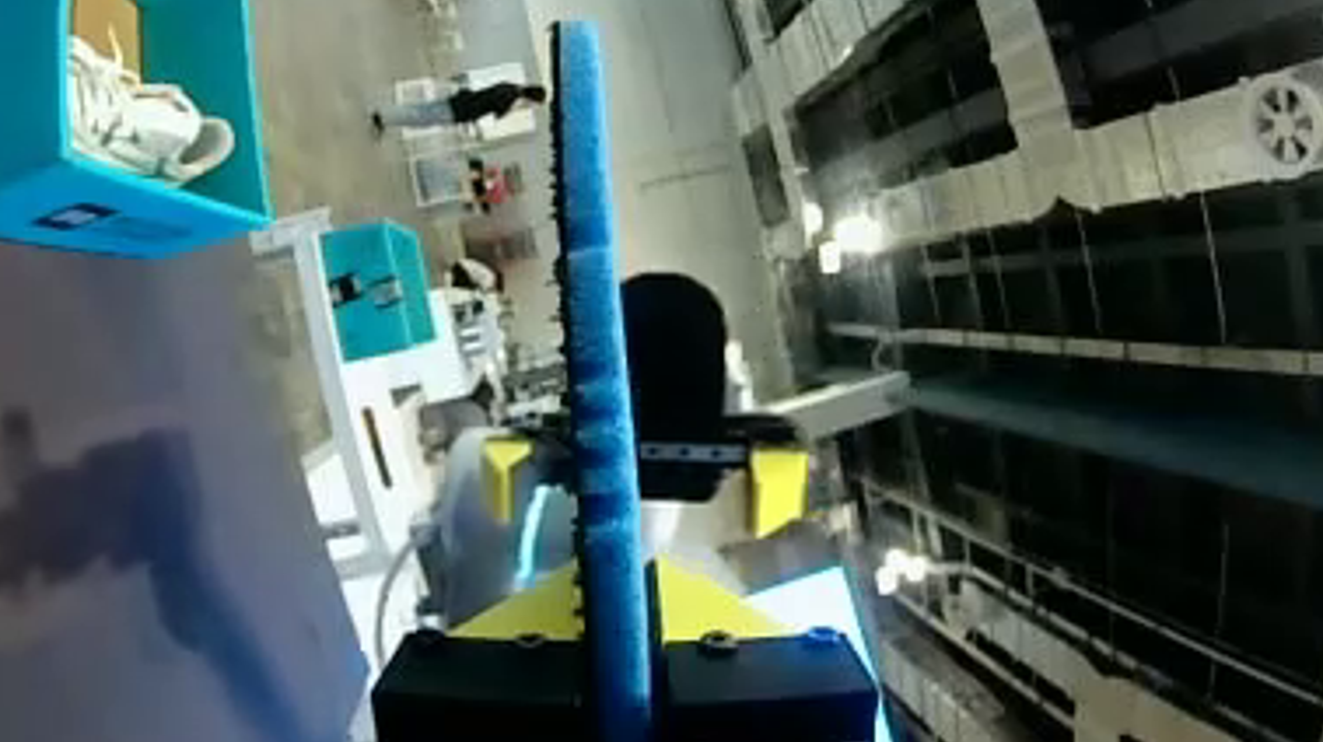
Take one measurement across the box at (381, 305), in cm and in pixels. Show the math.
Actual span ≈ 26.9 cm
Opposite edges: (366, 227), (391, 350)
Apparent span = √((391 - 366)² + (350 - 227)²) = 126 px
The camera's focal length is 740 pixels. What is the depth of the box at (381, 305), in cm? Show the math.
Depth = focal length × actual span / apparent span = 740 × 26.9 / 126 = 158.0 cm
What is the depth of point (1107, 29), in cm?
505.8
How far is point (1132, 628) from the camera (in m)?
5.059
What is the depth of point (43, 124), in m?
0.308
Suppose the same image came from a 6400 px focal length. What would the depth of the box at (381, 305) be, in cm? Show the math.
Depth = focal length × actual span / apparent span = 6400 × 26.9 / 126 = 1366.3 cm
